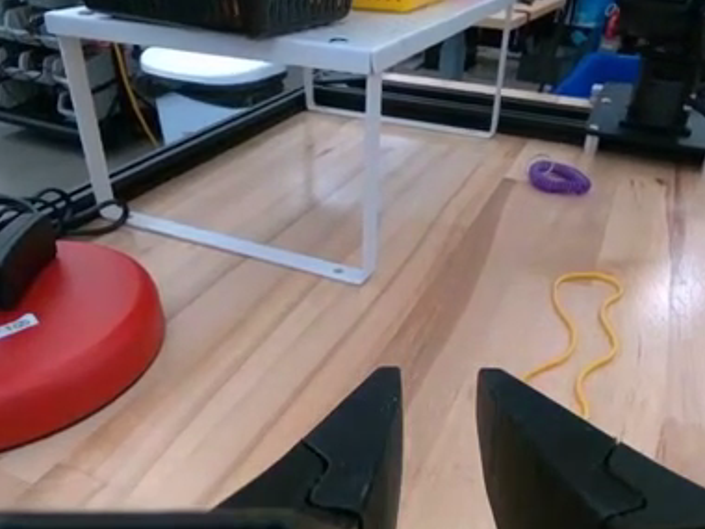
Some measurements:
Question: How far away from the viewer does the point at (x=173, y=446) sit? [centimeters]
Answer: 25.8

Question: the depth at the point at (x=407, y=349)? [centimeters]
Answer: 31.4

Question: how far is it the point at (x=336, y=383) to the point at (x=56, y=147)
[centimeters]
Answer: 297.2

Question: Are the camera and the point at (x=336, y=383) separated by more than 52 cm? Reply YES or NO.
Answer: NO.

